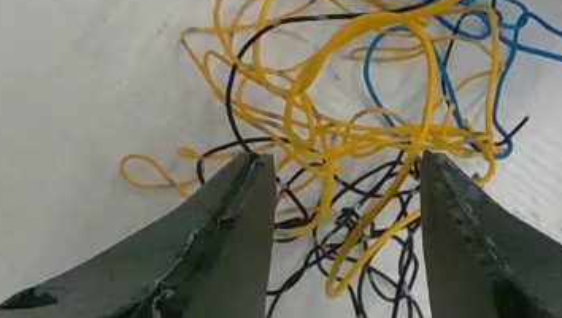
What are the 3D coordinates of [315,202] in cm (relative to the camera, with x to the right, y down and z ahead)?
(1.3, 1.5, 25.3)

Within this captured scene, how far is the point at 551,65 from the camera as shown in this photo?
26.1 centimetres

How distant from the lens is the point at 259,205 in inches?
4.91

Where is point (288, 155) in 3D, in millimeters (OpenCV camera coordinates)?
(3, -2, 252)

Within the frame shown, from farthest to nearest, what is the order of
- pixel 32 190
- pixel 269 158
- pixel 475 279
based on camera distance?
pixel 32 190 → pixel 269 158 → pixel 475 279

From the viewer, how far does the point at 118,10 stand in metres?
0.250

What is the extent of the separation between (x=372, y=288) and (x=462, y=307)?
0.165 meters

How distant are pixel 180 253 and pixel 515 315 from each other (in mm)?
44

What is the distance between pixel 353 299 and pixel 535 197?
0.262 ft

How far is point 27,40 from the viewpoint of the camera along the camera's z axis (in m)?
0.247

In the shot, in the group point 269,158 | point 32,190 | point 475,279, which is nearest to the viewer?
point 475,279

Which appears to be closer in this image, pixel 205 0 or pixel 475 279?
pixel 475 279

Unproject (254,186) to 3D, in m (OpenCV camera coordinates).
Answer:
(-0.004, 0.005, 0.121)

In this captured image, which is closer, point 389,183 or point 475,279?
point 475,279

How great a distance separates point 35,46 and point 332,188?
116 millimetres

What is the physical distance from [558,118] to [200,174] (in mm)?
138

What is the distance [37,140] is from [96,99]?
2.4 cm

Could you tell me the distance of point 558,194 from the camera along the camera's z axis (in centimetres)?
26.0

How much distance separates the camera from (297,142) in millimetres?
253

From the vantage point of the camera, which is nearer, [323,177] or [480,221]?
[480,221]

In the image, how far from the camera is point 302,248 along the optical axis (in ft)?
0.827

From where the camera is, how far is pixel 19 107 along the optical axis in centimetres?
24.6

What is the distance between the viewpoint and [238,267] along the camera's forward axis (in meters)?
0.106
